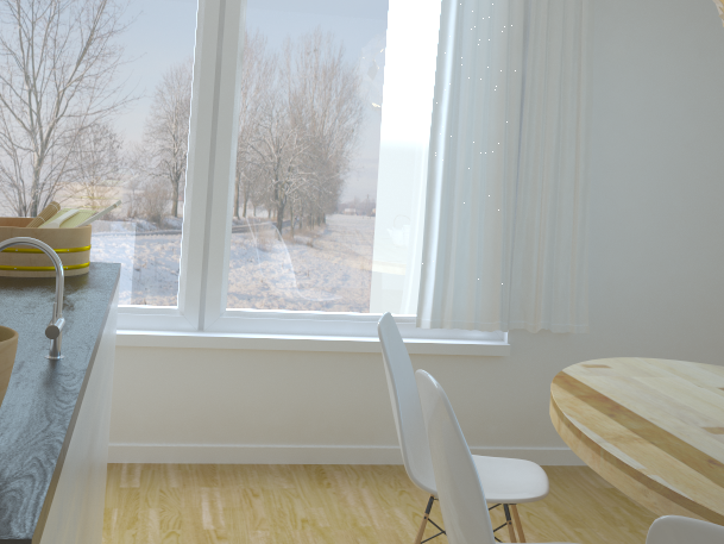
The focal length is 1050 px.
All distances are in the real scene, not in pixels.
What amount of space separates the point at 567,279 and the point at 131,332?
192 centimetres

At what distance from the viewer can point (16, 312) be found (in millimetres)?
2396

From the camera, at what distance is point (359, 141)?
15.3 ft

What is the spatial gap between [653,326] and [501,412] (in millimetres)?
820

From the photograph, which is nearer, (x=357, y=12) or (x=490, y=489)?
(x=490, y=489)

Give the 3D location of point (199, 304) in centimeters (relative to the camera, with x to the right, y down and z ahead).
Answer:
(-70, 13, 459)

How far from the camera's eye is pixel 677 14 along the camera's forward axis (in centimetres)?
478

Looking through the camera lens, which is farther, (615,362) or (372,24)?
(372,24)

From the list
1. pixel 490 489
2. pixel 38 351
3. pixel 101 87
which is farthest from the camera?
pixel 101 87

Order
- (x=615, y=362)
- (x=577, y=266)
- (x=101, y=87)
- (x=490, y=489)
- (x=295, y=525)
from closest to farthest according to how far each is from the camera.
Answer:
(x=490, y=489) → (x=615, y=362) → (x=295, y=525) → (x=101, y=87) → (x=577, y=266)

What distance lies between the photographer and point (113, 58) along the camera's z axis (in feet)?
14.5

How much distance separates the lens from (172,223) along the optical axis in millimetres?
4560

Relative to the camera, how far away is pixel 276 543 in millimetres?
3771

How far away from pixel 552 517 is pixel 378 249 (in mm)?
1339

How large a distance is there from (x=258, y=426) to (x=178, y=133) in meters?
1.30

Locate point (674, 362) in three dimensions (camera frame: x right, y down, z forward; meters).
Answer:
(1.04, 0.30, 3.57)

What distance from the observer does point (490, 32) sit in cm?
455

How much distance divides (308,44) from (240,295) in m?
1.14

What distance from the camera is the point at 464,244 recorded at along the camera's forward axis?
4.61 metres

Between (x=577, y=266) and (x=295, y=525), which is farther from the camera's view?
(x=577, y=266)

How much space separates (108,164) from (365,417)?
1561 millimetres

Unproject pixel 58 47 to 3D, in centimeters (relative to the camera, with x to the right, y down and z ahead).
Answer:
(-128, -95, 437)

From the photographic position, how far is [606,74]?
4751 millimetres
